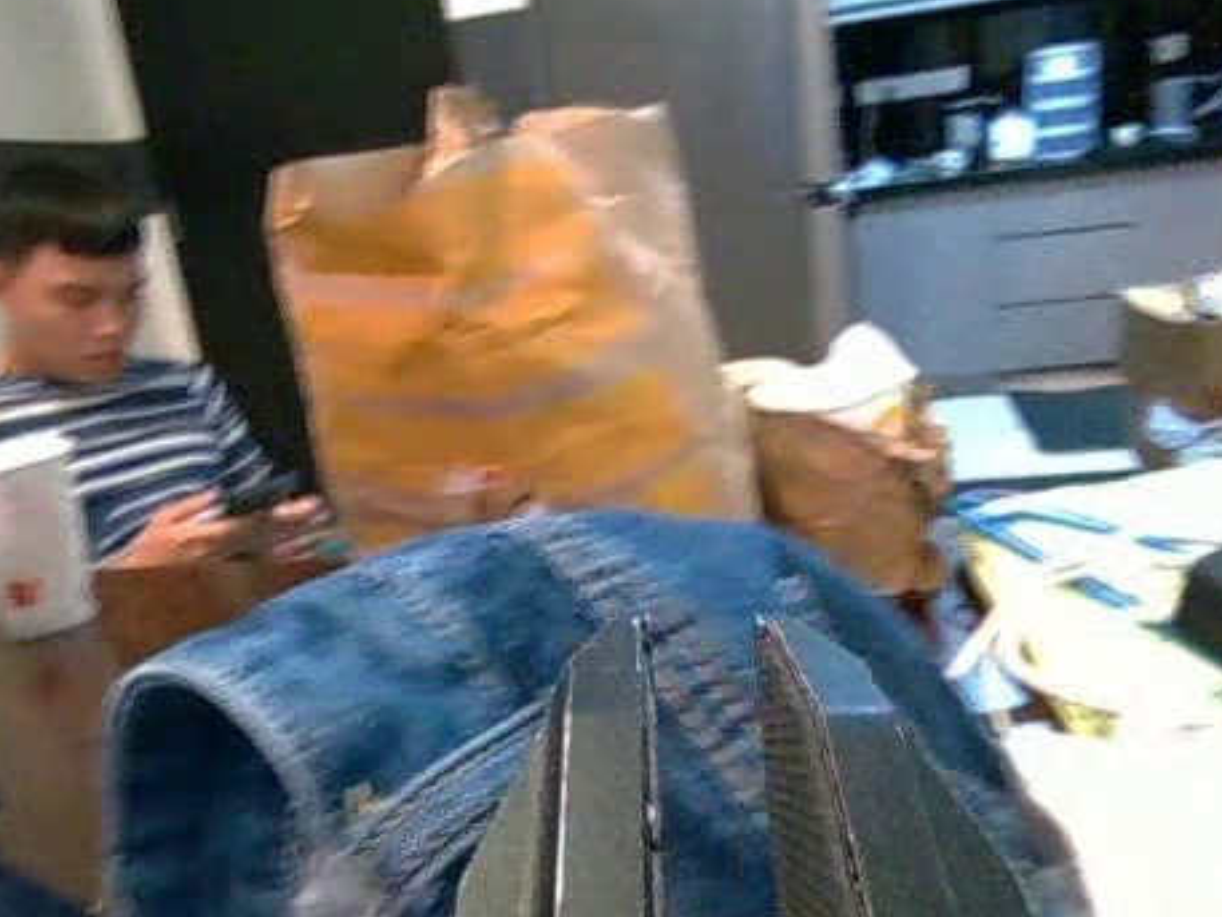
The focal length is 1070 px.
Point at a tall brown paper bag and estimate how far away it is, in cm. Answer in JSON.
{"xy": [487, 330], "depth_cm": 38.1}
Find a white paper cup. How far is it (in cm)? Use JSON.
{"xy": [22, 536], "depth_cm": 67.2}
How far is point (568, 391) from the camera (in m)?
0.40
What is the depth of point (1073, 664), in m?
0.40
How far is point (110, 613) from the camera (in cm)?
68.6
